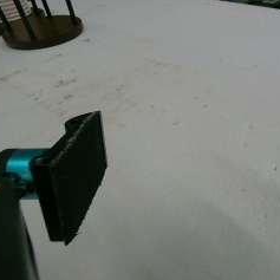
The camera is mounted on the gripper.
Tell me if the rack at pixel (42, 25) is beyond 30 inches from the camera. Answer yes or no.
no
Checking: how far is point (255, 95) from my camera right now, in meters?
Somewhere near 0.212 meters.
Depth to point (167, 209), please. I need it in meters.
The depth is 0.143 meters.
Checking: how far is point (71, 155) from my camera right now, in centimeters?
Around 8.3 centimeters.
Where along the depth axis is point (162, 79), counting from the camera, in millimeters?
Roughly 252 millimeters from the viewpoint.
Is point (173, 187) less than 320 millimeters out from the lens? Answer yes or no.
yes
